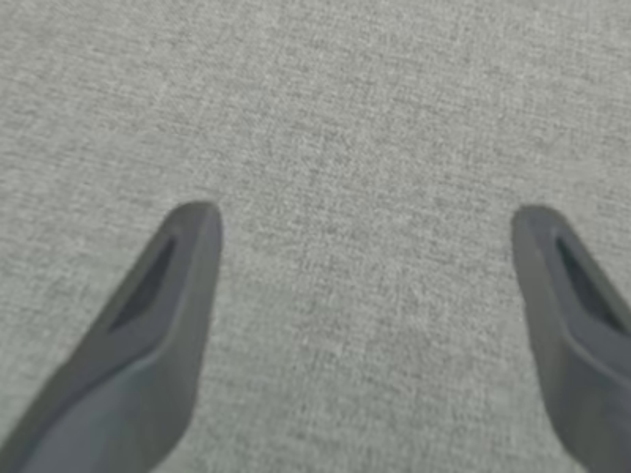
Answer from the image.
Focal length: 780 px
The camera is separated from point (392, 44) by 18.4 centimeters.
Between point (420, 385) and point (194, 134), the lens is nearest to point (420, 385).
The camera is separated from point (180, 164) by 16.2 centimeters.
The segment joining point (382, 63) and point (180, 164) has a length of 5.4 centimeters.
